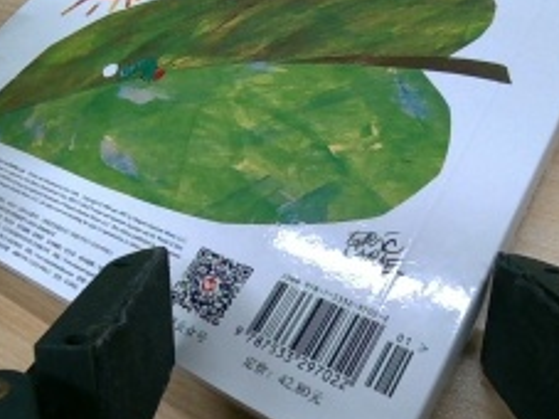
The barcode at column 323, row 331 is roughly 0.4 inches across.
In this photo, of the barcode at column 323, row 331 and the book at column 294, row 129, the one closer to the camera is the barcode.
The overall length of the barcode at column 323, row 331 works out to 0.8 inches.
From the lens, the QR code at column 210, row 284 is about 4.0 inches away.
